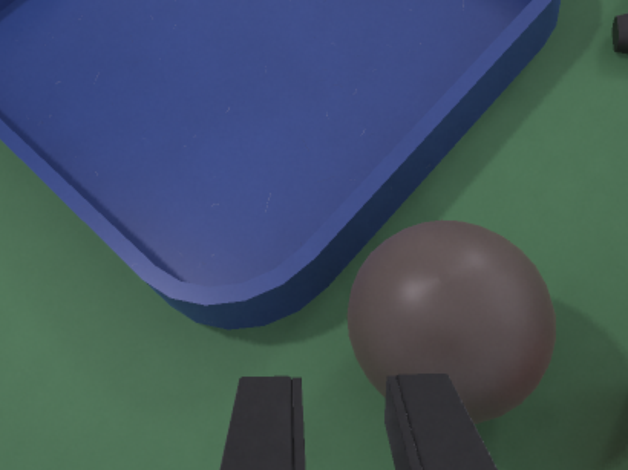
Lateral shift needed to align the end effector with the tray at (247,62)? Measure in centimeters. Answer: 2.8 centimeters to the left, more or less.
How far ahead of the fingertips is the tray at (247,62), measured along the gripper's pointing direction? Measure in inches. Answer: 7.2 inches.
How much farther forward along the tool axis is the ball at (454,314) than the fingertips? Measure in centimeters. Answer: Roughly 2.5 centimeters.
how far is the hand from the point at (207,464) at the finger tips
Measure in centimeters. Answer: Something like 8.9 centimeters.
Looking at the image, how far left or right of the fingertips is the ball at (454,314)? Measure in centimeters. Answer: Just about 2.7 centimeters to the right.
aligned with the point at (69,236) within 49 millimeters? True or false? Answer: false
